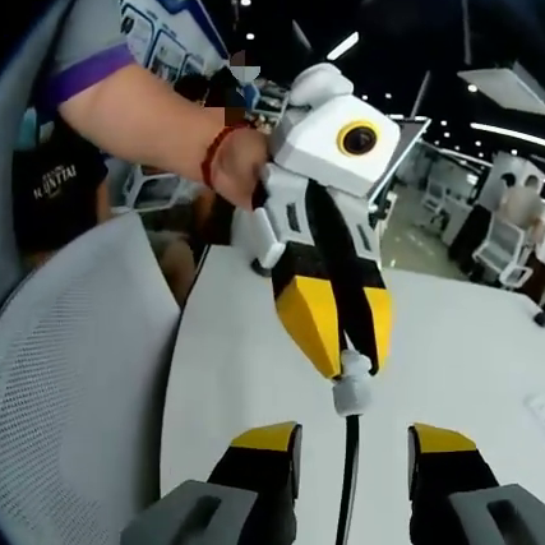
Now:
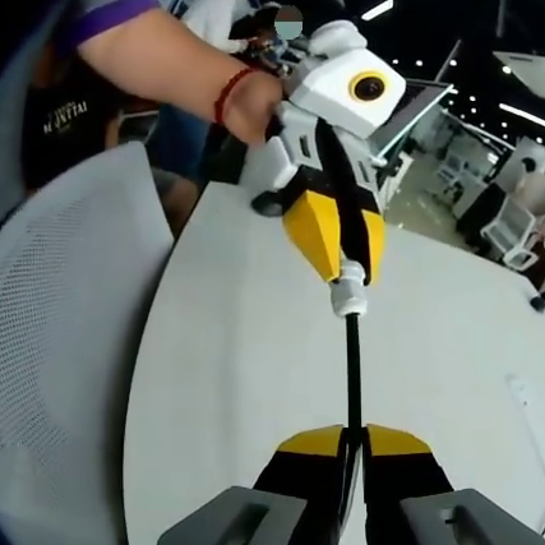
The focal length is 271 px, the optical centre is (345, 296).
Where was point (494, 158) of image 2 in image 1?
[474, 179]
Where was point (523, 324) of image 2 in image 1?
[532, 344]
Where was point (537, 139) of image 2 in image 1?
[512, 151]
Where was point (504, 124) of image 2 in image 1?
[478, 143]
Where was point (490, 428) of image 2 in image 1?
[516, 451]
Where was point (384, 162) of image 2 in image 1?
[375, 208]
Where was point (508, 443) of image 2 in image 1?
[536, 461]
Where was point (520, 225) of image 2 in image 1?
[510, 241]
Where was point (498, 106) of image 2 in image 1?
[469, 126]
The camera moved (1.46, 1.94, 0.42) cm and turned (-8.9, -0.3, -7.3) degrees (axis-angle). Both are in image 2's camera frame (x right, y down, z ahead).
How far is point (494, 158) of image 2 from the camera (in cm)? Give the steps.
Match in image 1: (474, 179)
Lens distortion: too large to triangulate
Estimated depth ≈ 388.9 cm
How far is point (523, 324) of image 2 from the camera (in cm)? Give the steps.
Match in image 1: (532, 344)
Lens distortion: too large to triangulate
Estimated depth ≈ 63.8 cm
